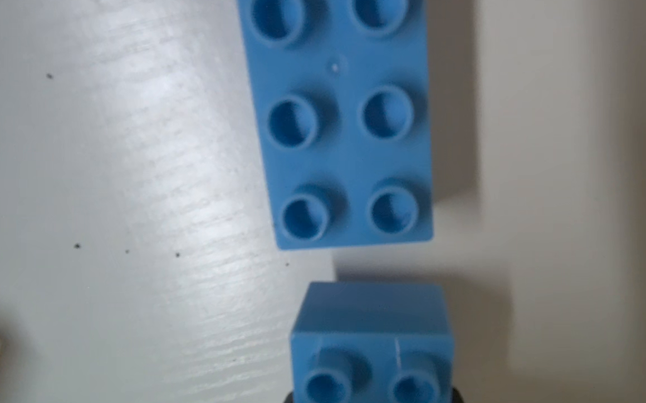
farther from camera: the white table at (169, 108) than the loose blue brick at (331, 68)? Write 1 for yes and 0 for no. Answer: 1
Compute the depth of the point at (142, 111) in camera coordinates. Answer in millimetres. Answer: The point at (142, 111) sits about 90mm away.
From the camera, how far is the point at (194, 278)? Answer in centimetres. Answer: It's roughly 10.1cm from the lens.
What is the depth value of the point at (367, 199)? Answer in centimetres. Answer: 6.7cm from the camera.
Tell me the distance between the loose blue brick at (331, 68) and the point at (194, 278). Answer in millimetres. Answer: I'd say 65mm.
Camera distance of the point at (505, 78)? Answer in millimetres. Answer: I'd say 78mm.
